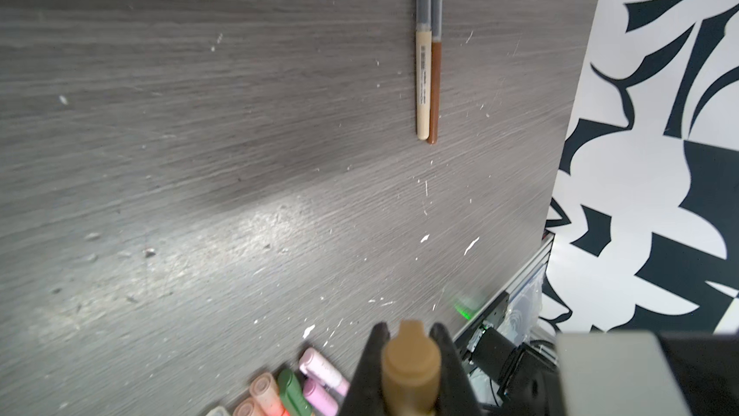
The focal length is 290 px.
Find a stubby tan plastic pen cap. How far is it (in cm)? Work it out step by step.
Location: (412, 351)
Edge pixels: (382, 384), (439, 384)
Span in the image = 439 - 382 = 57 px
Real span ≈ 1.3 cm
Depth = focal length · real span / span in the image = 290 · 1.3 / 57 = 6.6 cm
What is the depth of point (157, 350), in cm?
16.1
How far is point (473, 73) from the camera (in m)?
0.286
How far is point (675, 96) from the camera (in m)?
0.469
